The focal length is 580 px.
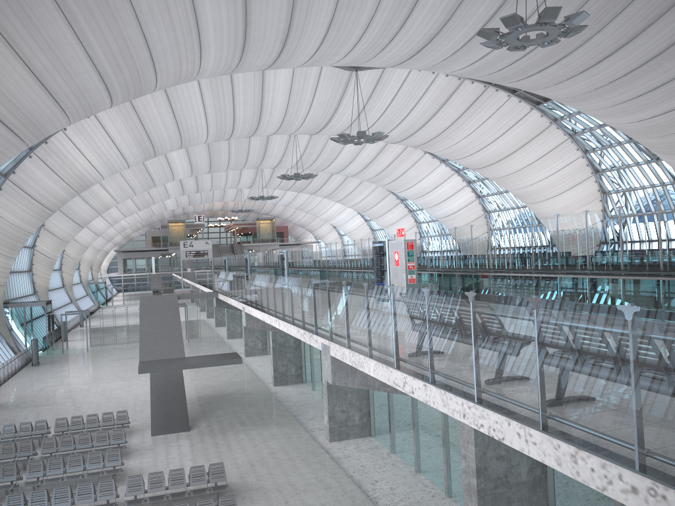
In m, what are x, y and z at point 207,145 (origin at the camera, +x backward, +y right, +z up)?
(-57.26, -12.69, 10.56)

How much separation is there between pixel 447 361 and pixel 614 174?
157 feet

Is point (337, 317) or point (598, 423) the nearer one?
point (598, 423)

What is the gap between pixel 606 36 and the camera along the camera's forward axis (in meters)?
29.2

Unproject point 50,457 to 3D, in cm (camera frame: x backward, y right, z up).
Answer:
(-1739, -854, -609)

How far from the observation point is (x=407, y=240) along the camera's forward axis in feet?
50.6

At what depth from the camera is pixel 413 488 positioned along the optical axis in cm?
1621

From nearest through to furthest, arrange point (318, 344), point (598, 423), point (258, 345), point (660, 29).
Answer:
point (598, 423) < point (318, 344) < point (660, 29) < point (258, 345)

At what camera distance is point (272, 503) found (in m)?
15.5

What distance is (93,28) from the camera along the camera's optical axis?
21.3 meters

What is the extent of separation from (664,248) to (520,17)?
40.6 feet

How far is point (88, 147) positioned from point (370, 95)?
1998 cm

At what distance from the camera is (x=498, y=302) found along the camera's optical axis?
5.11m

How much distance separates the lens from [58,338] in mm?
44836

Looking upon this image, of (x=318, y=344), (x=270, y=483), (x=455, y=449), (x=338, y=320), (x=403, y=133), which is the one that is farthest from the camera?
(x=403, y=133)

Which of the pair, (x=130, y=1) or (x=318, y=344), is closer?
(x=318, y=344)

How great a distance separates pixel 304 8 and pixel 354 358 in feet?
64.9

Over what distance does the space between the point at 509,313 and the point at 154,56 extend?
23.0 meters

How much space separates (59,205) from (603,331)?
43.8 m

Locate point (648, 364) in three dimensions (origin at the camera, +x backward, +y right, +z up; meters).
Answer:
(-3.57, 1.90, -0.68)

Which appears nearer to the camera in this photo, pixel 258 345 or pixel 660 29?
pixel 660 29

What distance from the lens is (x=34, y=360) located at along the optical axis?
1553 inches

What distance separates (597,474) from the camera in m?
4.05
